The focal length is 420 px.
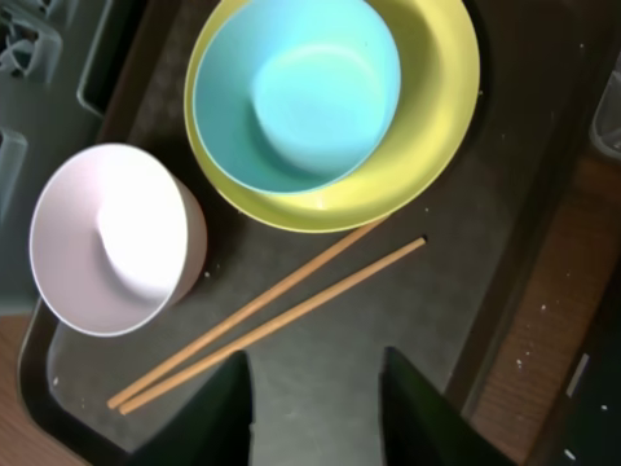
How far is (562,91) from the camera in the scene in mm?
237

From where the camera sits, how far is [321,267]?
0.267 meters

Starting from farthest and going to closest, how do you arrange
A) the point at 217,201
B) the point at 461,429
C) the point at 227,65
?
the point at 217,201, the point at 227,65, the point at 461,429

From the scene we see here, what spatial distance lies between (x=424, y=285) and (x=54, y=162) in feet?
0.856

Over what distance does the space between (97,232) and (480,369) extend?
0.269 m

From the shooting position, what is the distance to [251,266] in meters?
0.279

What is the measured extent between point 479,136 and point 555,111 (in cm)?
4.3

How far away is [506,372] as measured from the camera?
23.5 centimetres

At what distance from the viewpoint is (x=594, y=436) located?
22.2 cm

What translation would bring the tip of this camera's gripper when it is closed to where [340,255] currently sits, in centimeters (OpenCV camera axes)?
(2.0, -2.0, 16.9)

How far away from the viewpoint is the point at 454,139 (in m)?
0.237

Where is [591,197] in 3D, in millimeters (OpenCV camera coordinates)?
(155, -20, 230)

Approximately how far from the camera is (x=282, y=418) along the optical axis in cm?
26.7

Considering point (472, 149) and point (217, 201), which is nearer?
point (472, 149)

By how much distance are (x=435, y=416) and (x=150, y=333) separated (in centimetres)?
26.6

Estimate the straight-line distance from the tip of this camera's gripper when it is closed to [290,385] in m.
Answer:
0.183

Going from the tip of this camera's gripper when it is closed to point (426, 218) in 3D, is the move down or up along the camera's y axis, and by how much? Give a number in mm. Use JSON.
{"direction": "up", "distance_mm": 43}

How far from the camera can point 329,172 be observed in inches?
10.42

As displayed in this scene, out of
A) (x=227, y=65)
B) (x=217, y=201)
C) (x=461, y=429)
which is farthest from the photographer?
(x=217, y=201)

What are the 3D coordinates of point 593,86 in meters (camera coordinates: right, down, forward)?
(0.158, -0.082, 0.232)

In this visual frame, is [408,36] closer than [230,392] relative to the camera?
No

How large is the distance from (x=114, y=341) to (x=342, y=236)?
7.18 inches

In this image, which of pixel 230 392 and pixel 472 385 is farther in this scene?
pixel 472 385

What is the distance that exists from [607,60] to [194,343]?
30.1cm

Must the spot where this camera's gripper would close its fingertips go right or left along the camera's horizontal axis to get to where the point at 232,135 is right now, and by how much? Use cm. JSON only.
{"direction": "left", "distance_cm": 4.9}

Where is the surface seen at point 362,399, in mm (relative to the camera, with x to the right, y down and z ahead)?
(32, 101, 255)

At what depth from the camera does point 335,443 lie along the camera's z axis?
0.257 meters
